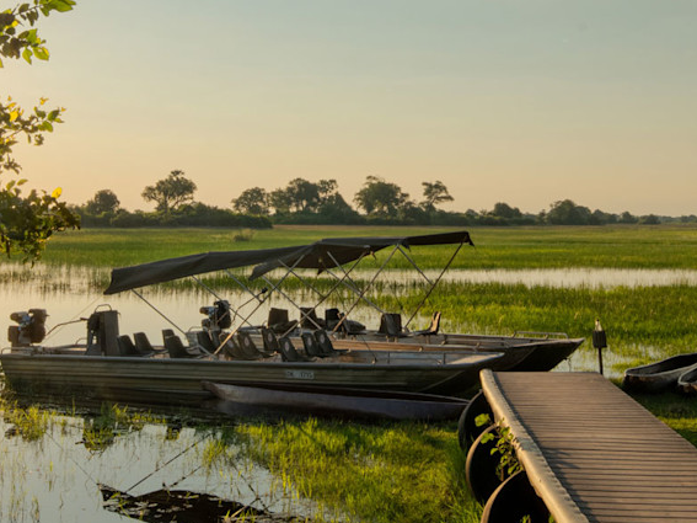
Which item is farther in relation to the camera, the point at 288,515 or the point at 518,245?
the point at 518,245

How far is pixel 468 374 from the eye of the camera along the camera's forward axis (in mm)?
13642

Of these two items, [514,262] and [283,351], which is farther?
[514,262]

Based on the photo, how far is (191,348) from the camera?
16.5 meters

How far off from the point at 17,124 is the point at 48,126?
176 millimetres

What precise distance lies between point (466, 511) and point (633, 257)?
162ft

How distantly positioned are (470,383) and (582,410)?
4.26 m

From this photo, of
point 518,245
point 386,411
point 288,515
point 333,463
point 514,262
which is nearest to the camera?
point 288,515

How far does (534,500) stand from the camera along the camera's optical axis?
766cm

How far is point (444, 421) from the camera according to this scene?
45.8 feet

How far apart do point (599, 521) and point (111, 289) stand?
10678mm

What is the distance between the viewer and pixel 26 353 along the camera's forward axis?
16700mm

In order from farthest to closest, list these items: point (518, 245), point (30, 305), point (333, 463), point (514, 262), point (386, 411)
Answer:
point (518, 245) > point (514, 262) > point (30, 305) > point (386, 411) > point (333, 463)

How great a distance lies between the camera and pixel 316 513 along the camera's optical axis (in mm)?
9870

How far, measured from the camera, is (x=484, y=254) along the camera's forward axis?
2263 inches

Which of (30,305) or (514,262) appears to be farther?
(514,262)

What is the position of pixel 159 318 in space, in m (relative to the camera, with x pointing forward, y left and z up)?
(28.05, 5.67, -1.65)

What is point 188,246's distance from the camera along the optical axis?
2374 inches

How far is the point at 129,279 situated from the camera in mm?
15055

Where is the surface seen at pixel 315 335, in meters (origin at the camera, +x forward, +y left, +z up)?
(15.50, 0.52, -1.22)

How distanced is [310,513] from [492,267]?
35.9 meters

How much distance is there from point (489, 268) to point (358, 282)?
1069cm

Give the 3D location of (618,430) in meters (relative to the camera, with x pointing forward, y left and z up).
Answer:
(8.82, -2.65, -1.62)
